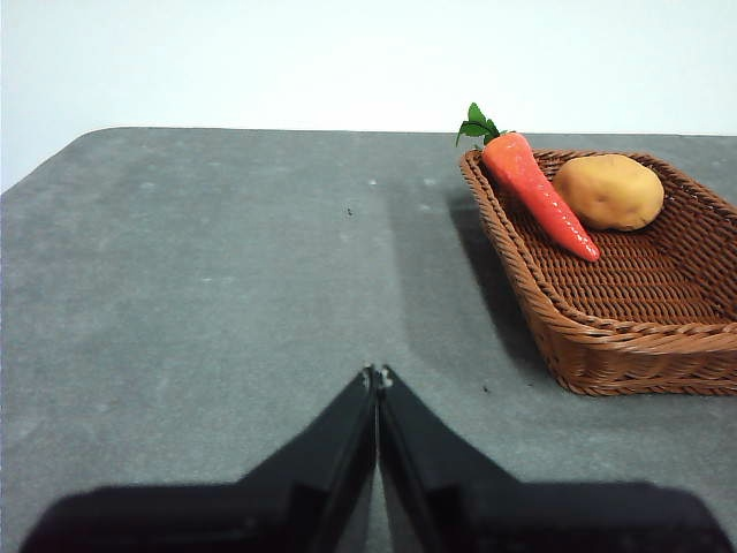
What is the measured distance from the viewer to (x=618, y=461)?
0.265 metres

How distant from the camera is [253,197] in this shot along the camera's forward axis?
51.9 cm

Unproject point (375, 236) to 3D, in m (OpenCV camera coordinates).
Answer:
(-0.001, -0.036, 0.460)

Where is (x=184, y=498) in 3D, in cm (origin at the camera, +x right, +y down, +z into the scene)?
(-2.0, 2.3, 5.5)

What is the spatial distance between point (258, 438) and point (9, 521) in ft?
0.357

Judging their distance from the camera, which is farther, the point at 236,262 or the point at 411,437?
the point at 236,262

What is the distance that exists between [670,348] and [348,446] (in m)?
0.215

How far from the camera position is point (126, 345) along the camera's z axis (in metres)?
0.321

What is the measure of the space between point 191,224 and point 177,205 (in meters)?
0.045

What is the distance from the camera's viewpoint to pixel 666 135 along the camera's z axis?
779 millimetres

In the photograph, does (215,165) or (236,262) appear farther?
(215,165)

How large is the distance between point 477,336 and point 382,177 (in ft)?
0.943

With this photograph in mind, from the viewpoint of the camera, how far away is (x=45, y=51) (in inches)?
25.42

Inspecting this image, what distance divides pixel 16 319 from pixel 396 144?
1.577 ft

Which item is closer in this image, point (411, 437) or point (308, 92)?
point (411, 437)

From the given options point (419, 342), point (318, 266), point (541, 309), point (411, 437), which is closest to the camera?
point (411, 437)

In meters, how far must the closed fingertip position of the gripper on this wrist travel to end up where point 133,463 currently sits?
0.176

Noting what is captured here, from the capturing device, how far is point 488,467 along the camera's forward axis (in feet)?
0.272

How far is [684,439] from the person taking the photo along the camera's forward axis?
0.278 metres

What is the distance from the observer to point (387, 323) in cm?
35.3

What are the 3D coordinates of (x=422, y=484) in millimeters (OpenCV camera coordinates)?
(7, 31, 78)

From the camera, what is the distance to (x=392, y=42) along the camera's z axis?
680 mm

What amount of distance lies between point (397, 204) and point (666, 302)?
0.254 m

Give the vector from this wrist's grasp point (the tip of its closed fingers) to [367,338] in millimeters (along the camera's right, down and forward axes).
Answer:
(-6, 13, 206)

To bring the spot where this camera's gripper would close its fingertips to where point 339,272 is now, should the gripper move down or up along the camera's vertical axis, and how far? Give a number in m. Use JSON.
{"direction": "up", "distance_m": 0.031}

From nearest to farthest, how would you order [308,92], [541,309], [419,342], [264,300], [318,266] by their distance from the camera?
[541,309] → [419,342] → [264,300] → [318,266] → [308,92]

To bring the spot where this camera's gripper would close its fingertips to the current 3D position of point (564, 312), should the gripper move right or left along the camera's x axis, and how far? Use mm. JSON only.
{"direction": "right", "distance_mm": 95}
